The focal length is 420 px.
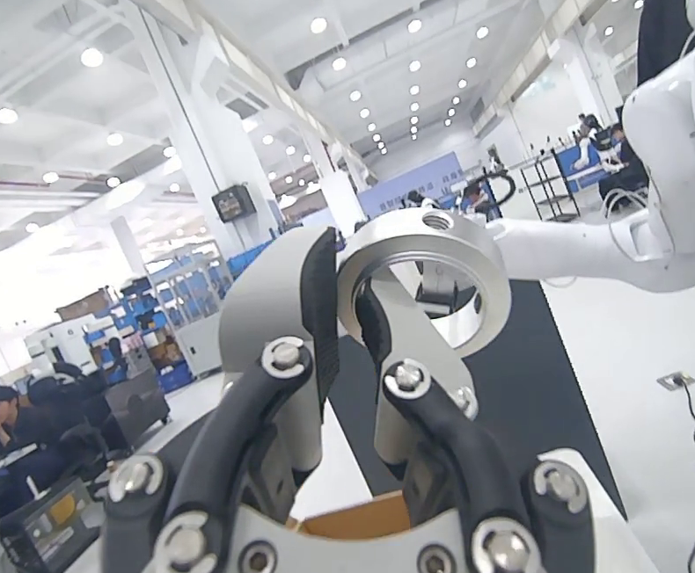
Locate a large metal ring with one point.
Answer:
(492, 280)

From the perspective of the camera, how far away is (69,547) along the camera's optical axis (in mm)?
2546

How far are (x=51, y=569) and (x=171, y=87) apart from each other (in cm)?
439.7

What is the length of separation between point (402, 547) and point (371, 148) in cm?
761.5

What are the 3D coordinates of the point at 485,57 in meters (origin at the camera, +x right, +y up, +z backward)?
(2.368, 3.935, -7.018)

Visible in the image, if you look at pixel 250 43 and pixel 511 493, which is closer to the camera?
pixel 511 493

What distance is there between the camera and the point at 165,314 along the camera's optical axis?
6.026 metres

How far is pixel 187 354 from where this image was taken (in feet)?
19.790

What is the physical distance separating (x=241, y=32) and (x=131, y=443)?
5.104 meters

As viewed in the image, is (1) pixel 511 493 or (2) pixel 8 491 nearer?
(1) pixel 511 493

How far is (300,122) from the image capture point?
6.708 metres

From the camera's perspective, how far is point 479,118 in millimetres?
7106

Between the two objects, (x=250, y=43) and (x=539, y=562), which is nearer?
(x=539, y=562)

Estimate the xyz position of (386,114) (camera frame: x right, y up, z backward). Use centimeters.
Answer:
(68.4, 299.3, -721.8)

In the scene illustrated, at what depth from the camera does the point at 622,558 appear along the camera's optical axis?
414mm

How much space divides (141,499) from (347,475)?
238.1cm

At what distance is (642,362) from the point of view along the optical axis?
218.0 centimetres

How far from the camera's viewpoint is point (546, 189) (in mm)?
6108
